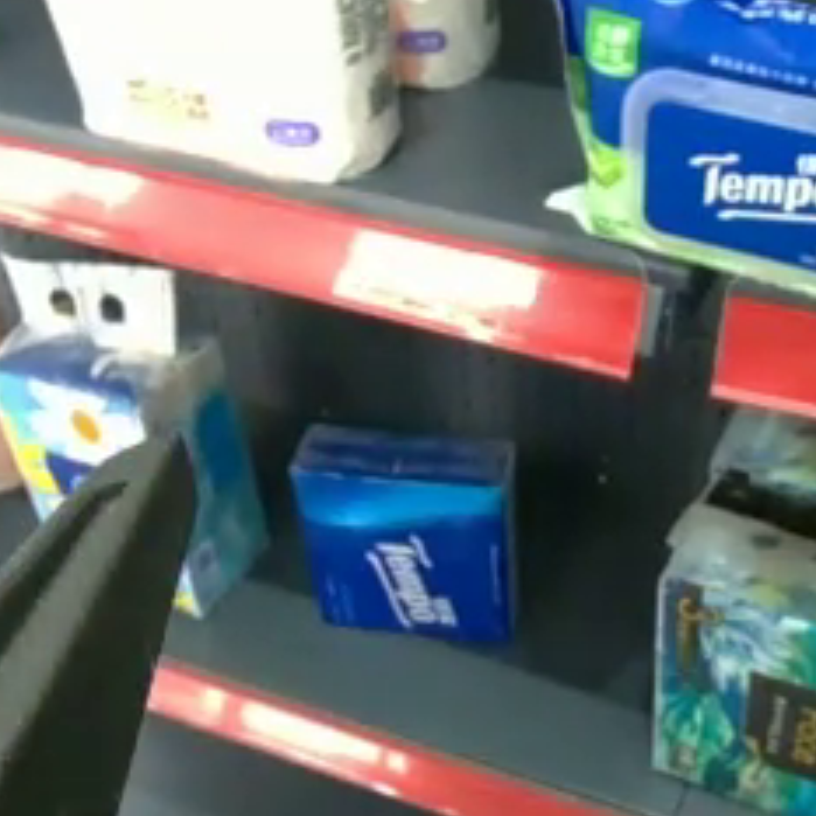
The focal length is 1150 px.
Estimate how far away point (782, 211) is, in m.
0.42
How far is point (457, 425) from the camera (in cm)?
101.4
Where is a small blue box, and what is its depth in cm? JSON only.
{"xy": [404, 495], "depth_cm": 77.7}
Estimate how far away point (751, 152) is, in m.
0.41
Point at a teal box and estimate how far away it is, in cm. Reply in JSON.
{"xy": [779, 607], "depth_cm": 61.2}
